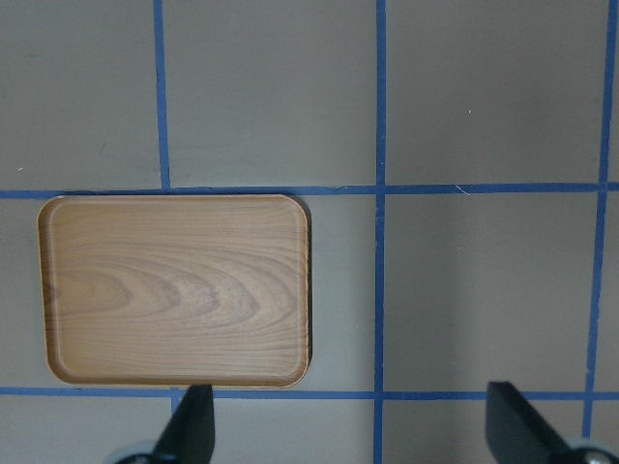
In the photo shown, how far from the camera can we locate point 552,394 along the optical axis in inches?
20.35

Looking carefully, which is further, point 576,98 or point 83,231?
point 83,231

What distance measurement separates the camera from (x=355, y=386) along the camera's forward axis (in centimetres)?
52.7

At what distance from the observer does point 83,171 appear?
0.515 meters

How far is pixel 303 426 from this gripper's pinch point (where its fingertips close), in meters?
0.413

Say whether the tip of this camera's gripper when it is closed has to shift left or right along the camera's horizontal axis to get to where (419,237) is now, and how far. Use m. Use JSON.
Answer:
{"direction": "right", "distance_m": 0.108}

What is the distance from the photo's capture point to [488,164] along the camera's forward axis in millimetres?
494

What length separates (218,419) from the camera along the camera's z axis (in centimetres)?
53.9

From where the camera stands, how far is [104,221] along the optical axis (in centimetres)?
52.0

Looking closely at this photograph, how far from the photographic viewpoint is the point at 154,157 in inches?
20.09

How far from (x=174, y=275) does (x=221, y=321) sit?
0.077 metres

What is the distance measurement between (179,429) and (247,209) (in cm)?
40.2

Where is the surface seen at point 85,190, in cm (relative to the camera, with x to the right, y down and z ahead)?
(-26.1, -4.9, 51.7)

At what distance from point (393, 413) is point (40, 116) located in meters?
0.533

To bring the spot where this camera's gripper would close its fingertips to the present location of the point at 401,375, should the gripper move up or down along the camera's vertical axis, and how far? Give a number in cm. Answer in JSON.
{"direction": "down", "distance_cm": 10.8}

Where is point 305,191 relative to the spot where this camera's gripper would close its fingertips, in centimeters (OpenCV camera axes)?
(-2.0, -10.5, 34.7)

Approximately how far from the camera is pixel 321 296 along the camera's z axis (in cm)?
51.8

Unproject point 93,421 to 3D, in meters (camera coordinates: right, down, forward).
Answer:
(-0.267, 0.230, 0.546)

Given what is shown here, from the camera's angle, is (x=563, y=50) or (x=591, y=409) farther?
(x=591, y=409)

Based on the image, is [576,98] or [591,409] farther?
[591,409]

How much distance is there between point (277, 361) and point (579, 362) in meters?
0.348

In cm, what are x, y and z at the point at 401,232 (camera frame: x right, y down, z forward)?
(10.1, -0.1, 50.6)

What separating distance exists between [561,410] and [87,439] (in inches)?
22.33

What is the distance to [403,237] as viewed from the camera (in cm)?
50.7

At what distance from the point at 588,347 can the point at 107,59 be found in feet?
2.078
